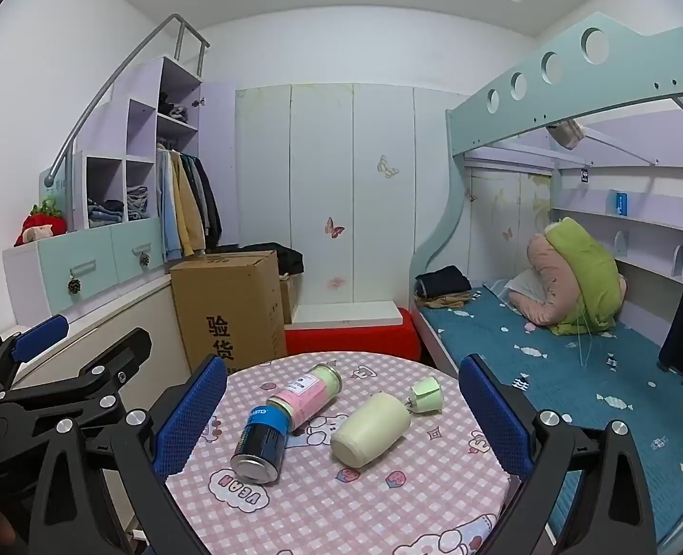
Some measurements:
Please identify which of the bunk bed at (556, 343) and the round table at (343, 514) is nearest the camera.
The round table

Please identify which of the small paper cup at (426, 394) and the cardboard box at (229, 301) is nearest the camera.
The small paper cup

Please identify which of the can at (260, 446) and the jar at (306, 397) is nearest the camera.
The can

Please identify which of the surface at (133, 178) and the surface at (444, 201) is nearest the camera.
The surface at (133, 178)

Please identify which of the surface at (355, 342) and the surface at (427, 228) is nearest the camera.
The surface at (355, 342)

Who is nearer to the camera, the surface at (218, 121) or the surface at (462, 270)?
The surface at (218, 121)

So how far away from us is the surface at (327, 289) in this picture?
Around 1934 mm

